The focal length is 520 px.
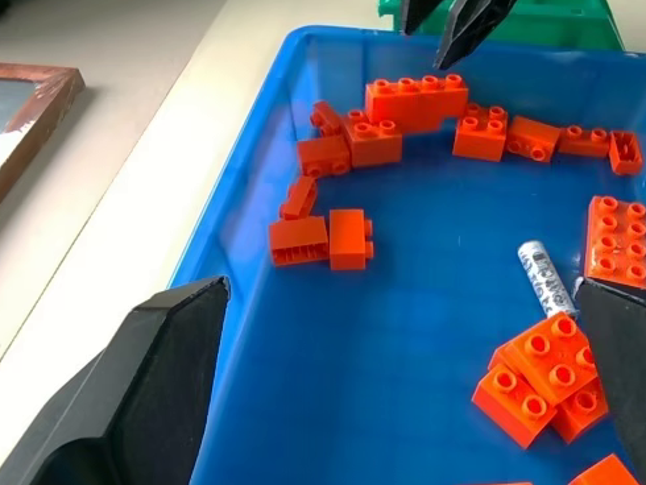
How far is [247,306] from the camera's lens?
0.791 feet

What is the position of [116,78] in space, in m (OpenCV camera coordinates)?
(-0.145, -0.116, 0.381)

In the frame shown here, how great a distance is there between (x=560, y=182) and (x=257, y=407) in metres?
0.205

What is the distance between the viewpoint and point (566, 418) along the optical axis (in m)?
0.188

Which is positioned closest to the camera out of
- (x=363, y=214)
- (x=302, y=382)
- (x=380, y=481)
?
(x=380, y=481)

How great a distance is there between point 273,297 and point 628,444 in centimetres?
18.6

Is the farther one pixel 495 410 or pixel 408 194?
pixel 408 194

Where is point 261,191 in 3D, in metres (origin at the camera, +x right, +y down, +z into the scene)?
(-0.028, -0.023, 0.248)

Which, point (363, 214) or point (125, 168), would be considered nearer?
point (363, 214)

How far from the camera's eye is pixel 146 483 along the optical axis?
0.066 metres

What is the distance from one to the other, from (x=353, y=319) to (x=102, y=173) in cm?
18.2

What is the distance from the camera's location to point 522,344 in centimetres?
19.6

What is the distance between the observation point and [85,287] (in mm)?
263

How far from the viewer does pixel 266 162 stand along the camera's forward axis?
0.255 metres

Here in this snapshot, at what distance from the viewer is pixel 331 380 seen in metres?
0.219

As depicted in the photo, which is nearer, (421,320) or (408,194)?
(421,320)

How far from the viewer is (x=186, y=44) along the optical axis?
1.342ft

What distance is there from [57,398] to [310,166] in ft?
0.766

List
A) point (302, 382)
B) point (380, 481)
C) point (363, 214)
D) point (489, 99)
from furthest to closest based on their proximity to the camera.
point (489, 99) > point (363, 214) > point (302, 382) > point (380, 481)

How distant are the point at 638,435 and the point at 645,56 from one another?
0.277 m

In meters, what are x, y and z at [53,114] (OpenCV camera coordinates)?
(-0.172, -0.082, 0.346)

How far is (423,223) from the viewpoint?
272mm

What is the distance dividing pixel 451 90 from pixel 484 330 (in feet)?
0.464
